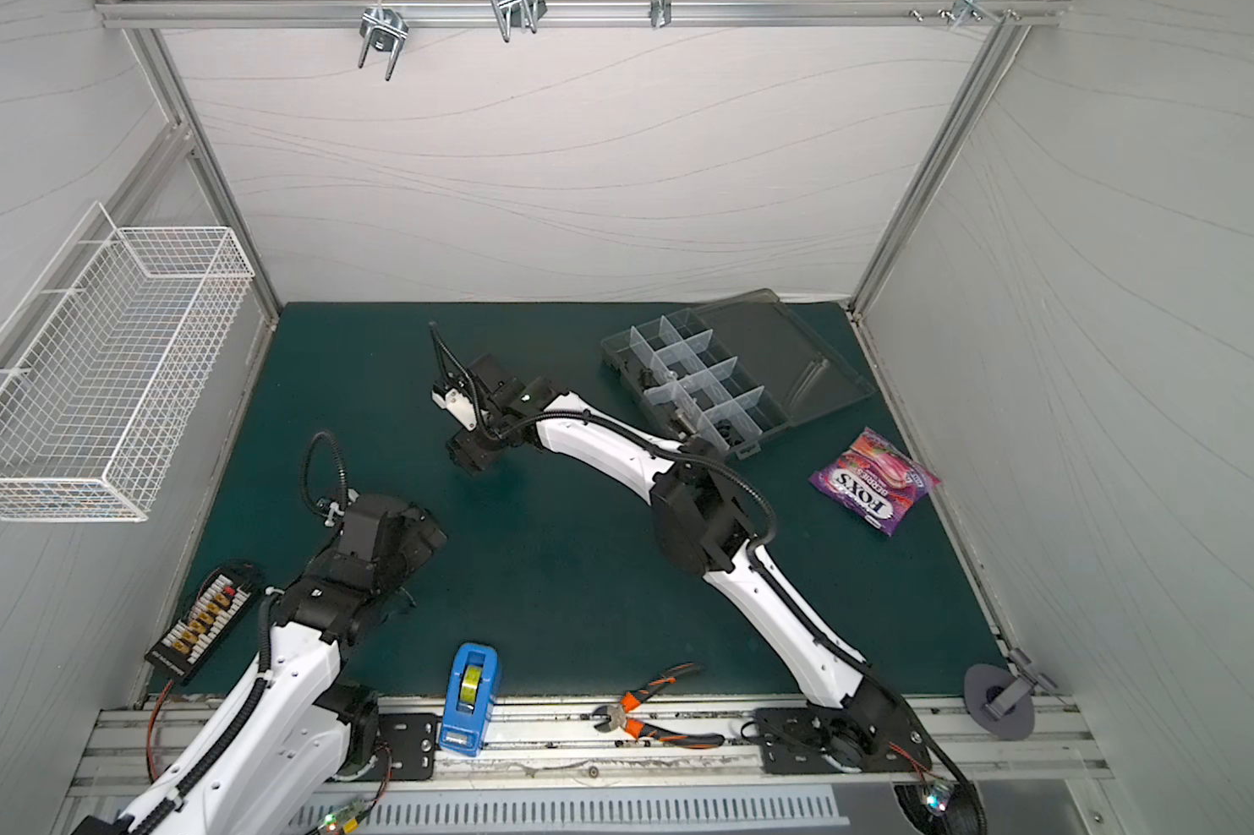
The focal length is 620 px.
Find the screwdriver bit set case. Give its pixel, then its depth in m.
(226, 589), 0.861 m
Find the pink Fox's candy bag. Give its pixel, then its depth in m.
(878, 482), 0.966 m
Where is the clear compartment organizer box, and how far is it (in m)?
(741, 362), 1.108 m
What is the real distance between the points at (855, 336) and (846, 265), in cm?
14.1
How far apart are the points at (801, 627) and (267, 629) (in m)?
0.534
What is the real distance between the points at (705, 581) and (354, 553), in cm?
38.3
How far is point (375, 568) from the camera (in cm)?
63.8
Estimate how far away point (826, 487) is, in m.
0.979
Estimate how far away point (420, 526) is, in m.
0.778
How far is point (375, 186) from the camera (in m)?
1.055
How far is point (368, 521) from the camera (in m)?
0.638
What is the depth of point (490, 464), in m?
0.921
